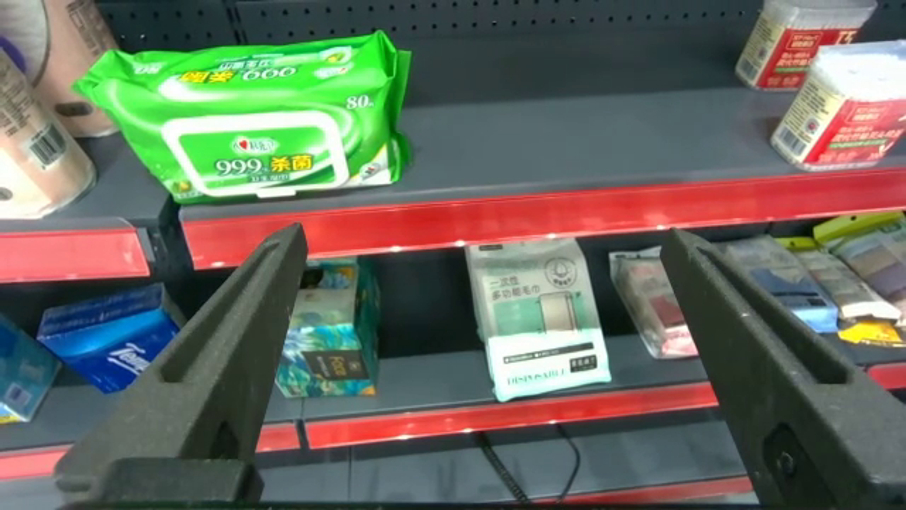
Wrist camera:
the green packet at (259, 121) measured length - 18.9cm
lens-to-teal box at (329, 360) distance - 62.1cm
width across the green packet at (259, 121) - 10.6cm
